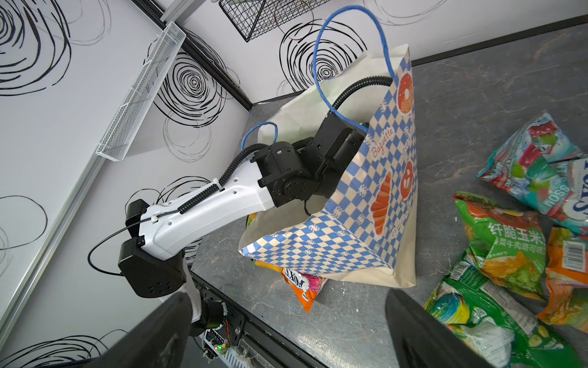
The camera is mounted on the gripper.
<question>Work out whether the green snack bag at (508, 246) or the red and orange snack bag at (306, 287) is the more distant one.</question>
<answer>The red and orange snack bag is further away.</answer>
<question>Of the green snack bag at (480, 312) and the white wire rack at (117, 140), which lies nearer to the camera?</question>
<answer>Going with the green snack bag.</answer>
